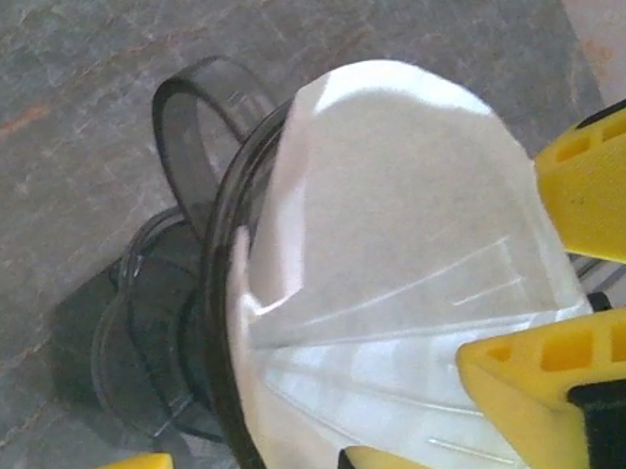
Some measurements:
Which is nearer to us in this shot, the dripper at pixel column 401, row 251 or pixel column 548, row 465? pixel column 548, row 465
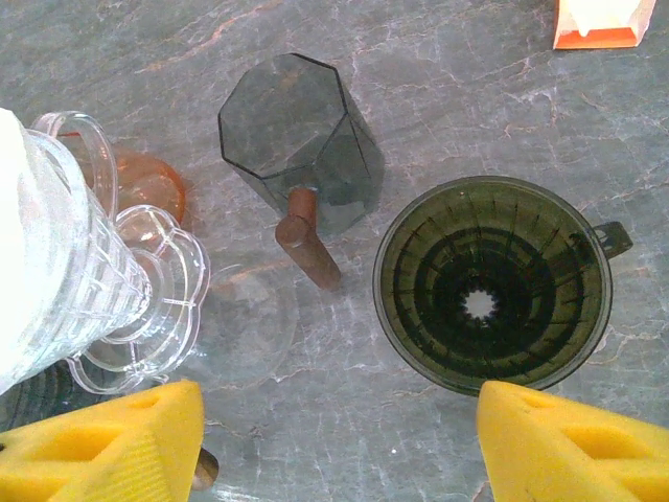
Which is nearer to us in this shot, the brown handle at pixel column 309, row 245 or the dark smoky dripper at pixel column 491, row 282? the brown handle
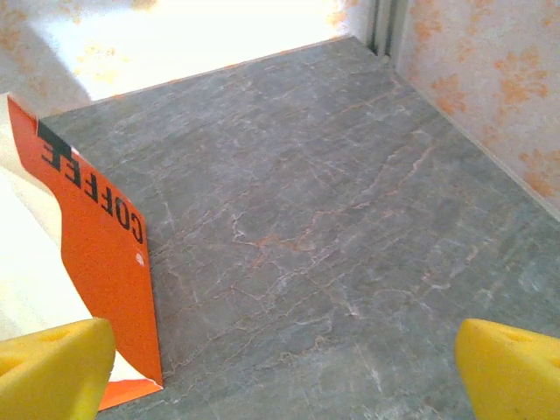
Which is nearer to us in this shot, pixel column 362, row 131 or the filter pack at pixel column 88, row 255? the filter pack at pixel column 88, row 255
